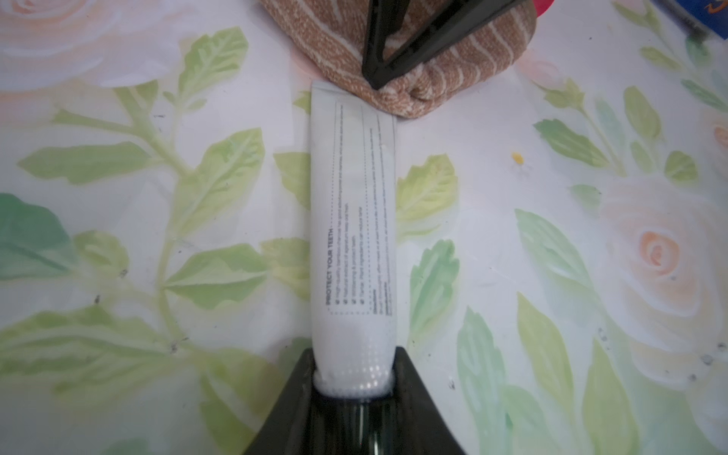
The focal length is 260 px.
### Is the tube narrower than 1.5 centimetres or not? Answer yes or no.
no

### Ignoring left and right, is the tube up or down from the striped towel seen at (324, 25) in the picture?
down

